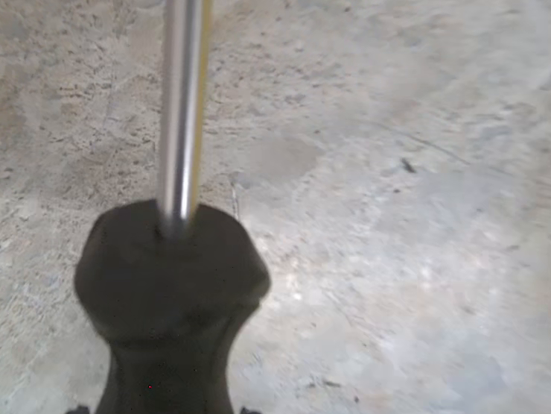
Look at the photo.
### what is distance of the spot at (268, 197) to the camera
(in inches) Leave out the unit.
5.3

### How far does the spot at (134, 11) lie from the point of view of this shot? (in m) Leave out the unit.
0.112

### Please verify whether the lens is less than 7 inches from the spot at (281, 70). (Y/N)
Y

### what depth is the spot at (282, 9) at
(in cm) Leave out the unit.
11.7

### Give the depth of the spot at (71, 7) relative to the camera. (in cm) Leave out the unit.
11.0

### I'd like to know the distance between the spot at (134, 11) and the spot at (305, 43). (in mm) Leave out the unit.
42

